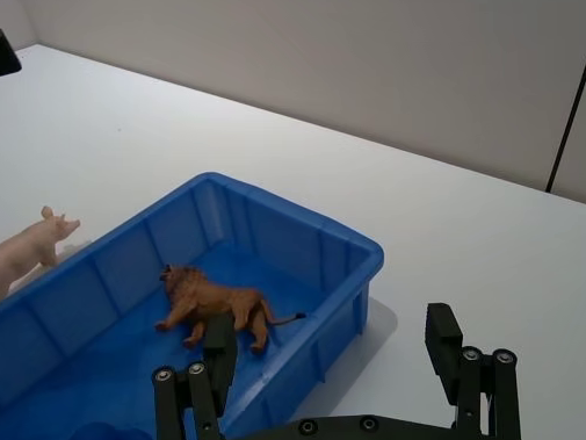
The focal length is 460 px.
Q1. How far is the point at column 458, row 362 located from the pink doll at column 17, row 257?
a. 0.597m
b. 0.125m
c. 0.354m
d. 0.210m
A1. c

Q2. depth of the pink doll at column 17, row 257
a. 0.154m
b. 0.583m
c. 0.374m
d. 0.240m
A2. c

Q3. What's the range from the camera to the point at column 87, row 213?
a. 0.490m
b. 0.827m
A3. a

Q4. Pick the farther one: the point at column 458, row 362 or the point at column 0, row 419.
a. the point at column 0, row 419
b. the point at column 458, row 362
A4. a

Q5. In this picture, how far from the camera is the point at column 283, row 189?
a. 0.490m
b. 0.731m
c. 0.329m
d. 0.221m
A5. a

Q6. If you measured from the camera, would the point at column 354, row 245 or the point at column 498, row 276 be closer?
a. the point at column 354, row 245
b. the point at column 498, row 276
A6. a

